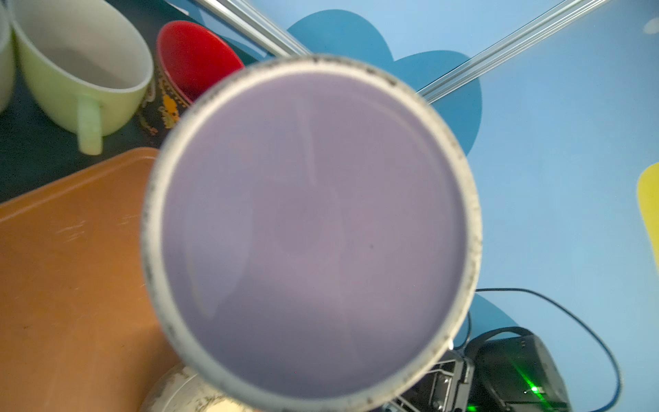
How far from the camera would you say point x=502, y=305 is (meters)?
Point x=502, y=305 appears at a camera distance of 0.579 meters.
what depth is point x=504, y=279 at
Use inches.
Seen from the camera, point x=504, y=279 lies at a depth of 22.7 inches.
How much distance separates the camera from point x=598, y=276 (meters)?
From where the picture was taken, point x=598, y=276 is about 0.478 meters away.
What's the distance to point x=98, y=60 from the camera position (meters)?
From where the picture was taken, point x=98, y=60 is about 0.215 meters away.
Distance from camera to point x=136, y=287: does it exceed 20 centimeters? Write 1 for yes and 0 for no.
1
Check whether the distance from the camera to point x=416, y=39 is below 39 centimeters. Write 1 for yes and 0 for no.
0
